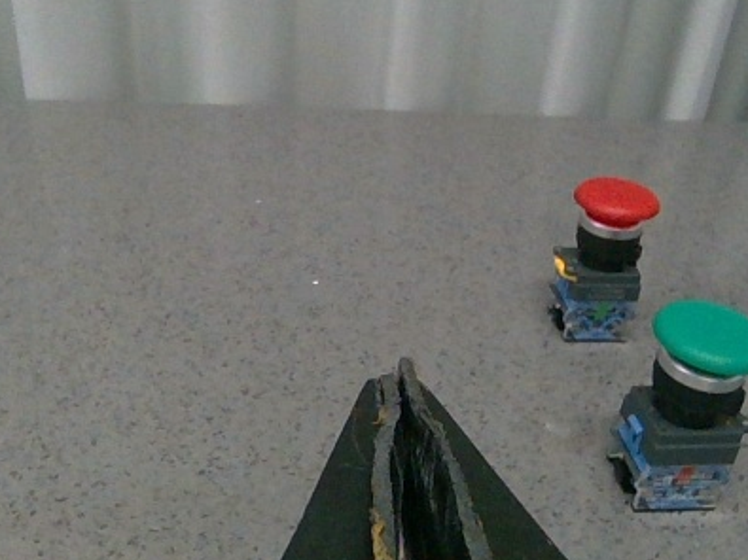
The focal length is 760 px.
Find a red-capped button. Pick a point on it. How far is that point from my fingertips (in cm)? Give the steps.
Where the fingertips would meet: pixel (378, 393), depth ~ 10.2 cm
Red-capped button: pixel (612, 203), depth ~ 34.6 cm
Forward = object depth - fingertip depth = 34.6 - 10.2 = 24.4 cm
Right of the fingertips ~ 12.9 cm
Down from the fingertips ~ -3.6 cm
Straight-line distance = sqrt(forward**2 + right**2 + down**2) = sqrt(24.4**2 + 12.9**2 + (-3.6)**2) = 27.8 cm
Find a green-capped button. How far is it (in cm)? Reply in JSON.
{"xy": [711, 337], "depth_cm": 25.6}
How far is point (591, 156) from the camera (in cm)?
59.6
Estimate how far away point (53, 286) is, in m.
0.411
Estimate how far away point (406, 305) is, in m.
0.401
